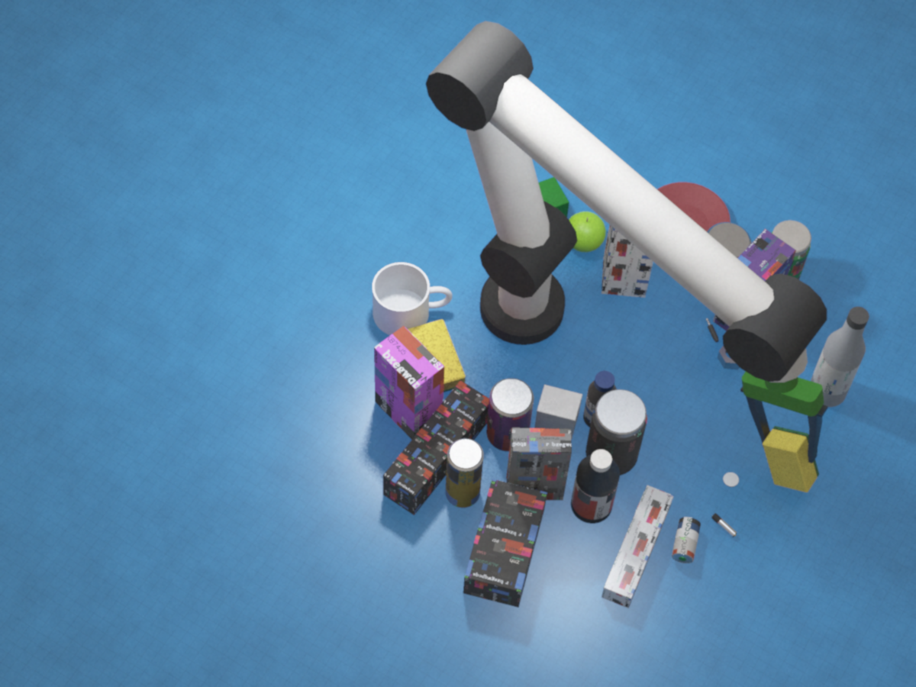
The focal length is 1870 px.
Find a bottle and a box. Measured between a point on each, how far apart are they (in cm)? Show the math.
Bottle: pixel (842, 358), depth ≈ 280.8 cm
Box: pixel (504, 543), depth ≈ 273.4 cm
Difference across the image ≈ 57.4 cm
Depth difference = 280.8 - 273.4 = 7.4 cm
Straight-line distance = √(difference across the image² + depth difference²) = √(57.4² + 7.4²) = 57.9 cm
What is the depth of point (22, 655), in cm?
269.1
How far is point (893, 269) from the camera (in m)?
3.06
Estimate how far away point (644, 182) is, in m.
2.58
